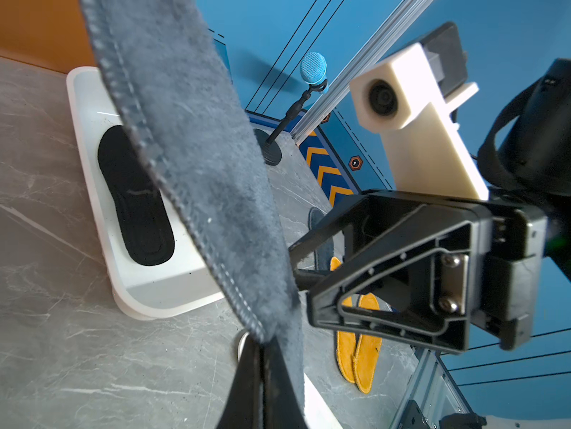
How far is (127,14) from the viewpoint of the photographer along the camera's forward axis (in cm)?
5.6

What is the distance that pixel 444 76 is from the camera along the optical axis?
0.12 metres

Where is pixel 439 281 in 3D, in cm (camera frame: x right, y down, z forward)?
(7.5, 3.1, 12.6)

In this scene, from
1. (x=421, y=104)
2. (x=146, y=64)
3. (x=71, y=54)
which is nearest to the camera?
(x=146, y=64)

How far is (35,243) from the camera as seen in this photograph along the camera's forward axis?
23.5 centimetres

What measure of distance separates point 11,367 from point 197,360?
0.560 ft

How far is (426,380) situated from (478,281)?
65.3 cm

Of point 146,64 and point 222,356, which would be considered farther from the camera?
point 222,356

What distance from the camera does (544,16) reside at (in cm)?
54.3

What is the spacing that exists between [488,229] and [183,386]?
313mm

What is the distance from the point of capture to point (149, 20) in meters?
0.06

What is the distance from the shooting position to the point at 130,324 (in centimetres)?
26.0

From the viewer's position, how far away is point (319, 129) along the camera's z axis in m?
0.86

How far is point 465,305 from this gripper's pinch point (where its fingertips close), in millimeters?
96

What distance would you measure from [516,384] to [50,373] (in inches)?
36.33

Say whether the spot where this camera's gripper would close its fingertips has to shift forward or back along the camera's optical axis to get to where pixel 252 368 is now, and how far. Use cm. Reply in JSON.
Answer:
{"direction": "back", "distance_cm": 2.2}

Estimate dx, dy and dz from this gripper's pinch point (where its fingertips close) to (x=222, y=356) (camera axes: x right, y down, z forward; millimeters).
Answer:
(-76, 126, 218)

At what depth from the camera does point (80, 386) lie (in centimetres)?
21.0

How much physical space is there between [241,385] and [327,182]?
0.81 metres

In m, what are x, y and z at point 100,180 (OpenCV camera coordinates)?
(-0.256, -0.044, 0.306)

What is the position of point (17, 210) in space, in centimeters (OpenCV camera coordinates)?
(-29.9, -0.4, 23.8)

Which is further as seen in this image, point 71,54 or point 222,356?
point 71,54

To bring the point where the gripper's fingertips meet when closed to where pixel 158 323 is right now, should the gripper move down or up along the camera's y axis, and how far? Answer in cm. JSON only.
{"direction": "down", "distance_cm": 7.5}

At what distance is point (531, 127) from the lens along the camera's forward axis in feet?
0.53

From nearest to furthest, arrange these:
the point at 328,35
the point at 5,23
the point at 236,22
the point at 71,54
1. the point at 5,23
2. the point at 71,54
3. the point at 236,22
4. the point at 328,35

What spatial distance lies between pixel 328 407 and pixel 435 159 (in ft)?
1.30

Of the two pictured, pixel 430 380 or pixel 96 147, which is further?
pixel 430 380
